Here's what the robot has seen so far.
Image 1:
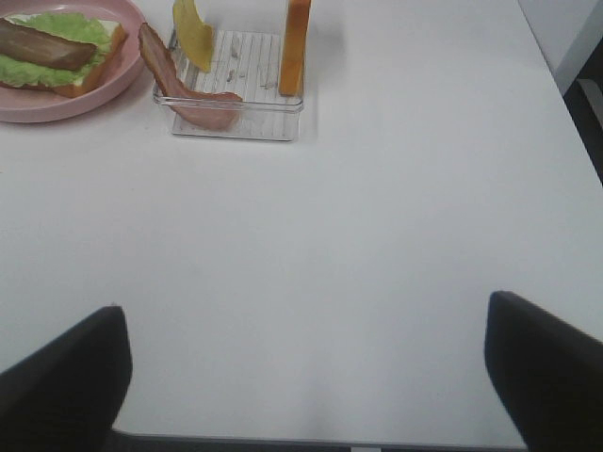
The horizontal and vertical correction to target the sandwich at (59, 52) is 22.5 cm left and 4.9 cm up.
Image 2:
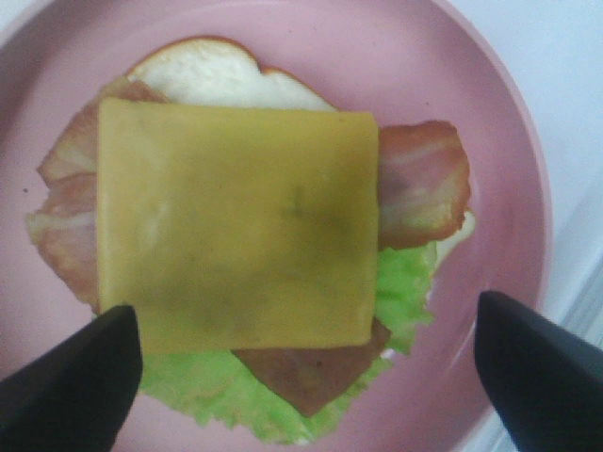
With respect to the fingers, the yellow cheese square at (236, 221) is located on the left.
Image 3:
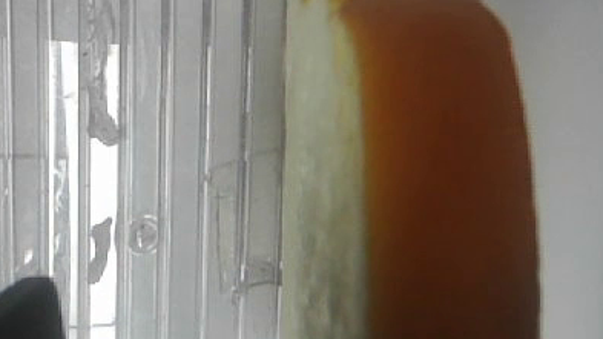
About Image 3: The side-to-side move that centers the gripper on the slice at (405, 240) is 0.7 cm right.
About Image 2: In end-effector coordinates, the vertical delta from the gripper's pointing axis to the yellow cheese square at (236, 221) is 1.7 cm up.
